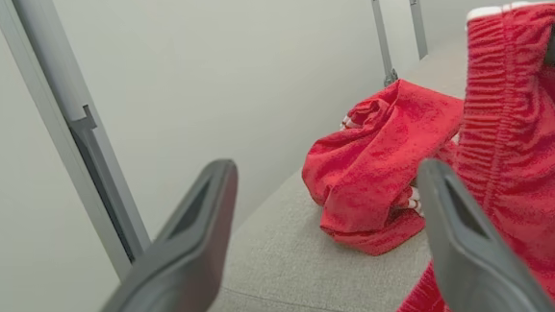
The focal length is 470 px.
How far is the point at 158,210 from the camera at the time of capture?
0.79 metres

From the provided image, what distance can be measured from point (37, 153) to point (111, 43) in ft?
0.62

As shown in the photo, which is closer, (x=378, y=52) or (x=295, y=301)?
(x=295, y=301)

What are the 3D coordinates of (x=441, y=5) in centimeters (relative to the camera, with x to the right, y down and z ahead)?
(44.4, -41.0, 121.1)

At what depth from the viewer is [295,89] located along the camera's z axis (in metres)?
1.10

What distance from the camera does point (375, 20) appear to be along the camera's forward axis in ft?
4.75

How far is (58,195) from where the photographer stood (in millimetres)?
662

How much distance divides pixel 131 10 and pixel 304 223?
17.90 inches

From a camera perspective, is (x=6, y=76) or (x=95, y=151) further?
(x=95, y=151)

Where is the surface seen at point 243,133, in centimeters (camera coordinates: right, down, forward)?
(-6.5, -4.6, 95.8)

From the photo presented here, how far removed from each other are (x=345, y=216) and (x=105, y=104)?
1.462ft

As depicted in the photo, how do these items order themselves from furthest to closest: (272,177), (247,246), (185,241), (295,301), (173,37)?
(272,177)
(173,37)
(247,246)
(295,301)
(185,241)

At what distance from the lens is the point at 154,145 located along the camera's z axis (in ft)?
2.57

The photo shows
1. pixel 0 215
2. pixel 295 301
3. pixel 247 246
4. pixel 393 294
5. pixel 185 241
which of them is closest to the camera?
pixel 185 241

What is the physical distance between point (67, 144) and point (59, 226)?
10.9 centimetres

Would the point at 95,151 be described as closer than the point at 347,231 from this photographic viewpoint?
No

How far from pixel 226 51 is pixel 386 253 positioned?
2.001 feet

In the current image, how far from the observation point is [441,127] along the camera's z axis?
40.1 centimetres

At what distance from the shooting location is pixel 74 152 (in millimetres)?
682

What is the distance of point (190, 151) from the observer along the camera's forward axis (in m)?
0.85

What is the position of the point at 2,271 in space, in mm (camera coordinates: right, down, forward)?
(-326, 137, 606)

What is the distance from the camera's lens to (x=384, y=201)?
392mm

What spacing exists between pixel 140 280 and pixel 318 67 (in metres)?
1.15
